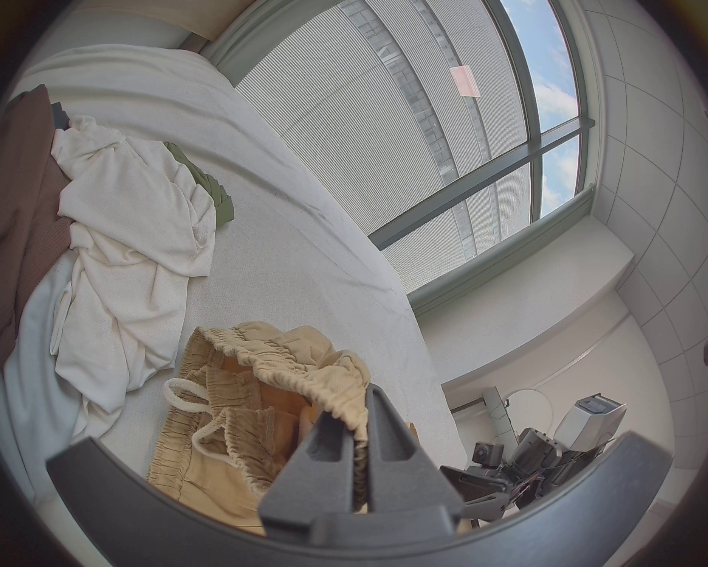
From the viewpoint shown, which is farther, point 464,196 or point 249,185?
point 464,196

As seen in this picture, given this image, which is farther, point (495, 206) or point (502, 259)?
point (502, 259)

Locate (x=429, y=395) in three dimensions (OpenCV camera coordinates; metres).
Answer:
(0.314, 0.464, 0.717)

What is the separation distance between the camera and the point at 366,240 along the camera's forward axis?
46.91 inches

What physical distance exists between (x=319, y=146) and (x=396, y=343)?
1.09m

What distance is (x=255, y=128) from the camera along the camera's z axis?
1.789 ft

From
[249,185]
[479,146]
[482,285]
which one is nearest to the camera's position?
[249,185]

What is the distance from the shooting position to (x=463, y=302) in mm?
1867

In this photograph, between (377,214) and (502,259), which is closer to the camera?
(377,214)

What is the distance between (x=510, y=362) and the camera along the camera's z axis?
5.932 feet

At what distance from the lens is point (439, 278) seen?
1.76 metres

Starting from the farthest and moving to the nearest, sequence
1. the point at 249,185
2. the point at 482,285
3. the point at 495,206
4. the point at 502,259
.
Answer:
1. the point at 482,285
2. the point at 502,259
3. the point at 495,206
4. the point at 249,185

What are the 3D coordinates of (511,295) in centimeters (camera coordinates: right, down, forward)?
(158.1, 12.0, 164.4)

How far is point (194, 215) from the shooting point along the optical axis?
7.09 inches

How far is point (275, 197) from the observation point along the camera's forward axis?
0.45m

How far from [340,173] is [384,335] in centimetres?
99.1

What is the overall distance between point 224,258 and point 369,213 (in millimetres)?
1253

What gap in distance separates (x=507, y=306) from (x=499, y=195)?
1.06 meters

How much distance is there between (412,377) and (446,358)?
4.521ft

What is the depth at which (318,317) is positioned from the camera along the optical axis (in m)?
0.37

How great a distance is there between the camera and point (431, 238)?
152.5 cm

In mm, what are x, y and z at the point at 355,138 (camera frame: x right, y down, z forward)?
(6, -834, 971)

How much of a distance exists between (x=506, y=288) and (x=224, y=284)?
2260 mm
